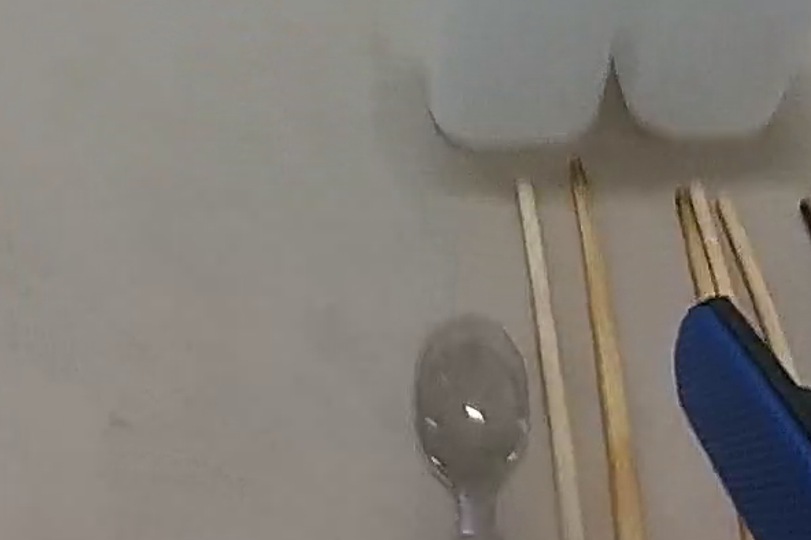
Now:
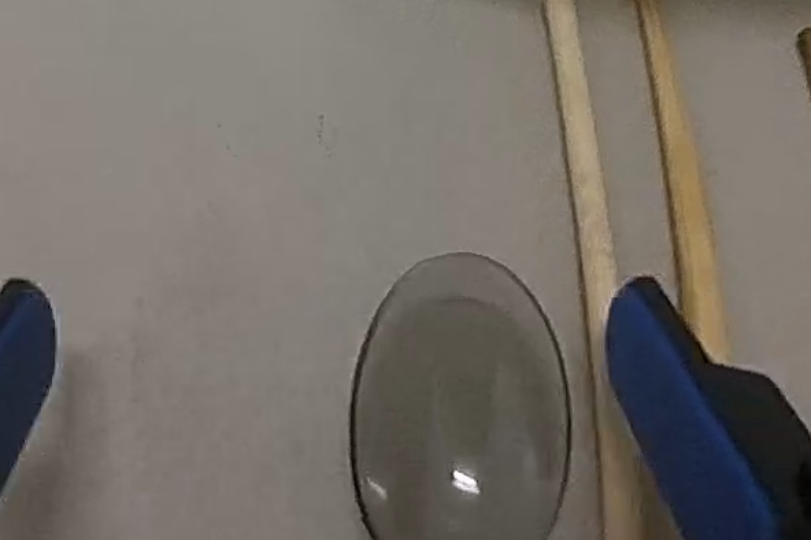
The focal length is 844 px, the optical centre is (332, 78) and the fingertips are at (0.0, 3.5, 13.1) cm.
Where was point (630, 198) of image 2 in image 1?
[567, 294]
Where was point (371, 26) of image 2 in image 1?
[421, 214]
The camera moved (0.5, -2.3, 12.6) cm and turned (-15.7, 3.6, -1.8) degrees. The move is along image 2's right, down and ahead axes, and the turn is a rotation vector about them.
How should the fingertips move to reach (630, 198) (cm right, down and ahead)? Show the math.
Same point in image 1: (567, 294)
Lens distortion: too large to triangulate
Depth by eye ≈ 13.9 cm
Right of the camera ≈ 5.2 cm
Down from the camera ≈ 2.1 cm
Offset = (right, down, depth) − fingertips = (5.2, 2.1, 13.9) − (0.0, 3.5, 13.1) = (5.2, -1.4, 0.8) cm
Between the fingers? no
